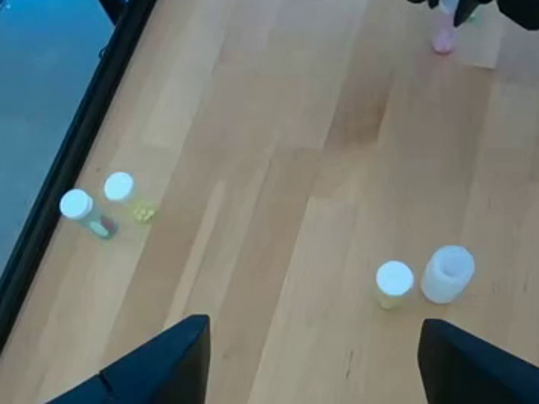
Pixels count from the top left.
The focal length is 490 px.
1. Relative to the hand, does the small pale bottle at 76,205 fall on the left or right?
Left, that's it.
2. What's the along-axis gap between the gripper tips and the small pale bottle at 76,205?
Estimated 32.6 centimetres.
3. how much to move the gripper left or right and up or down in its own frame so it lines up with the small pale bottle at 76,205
It's 18.4 centimetres left and 5.0 centimetres down.
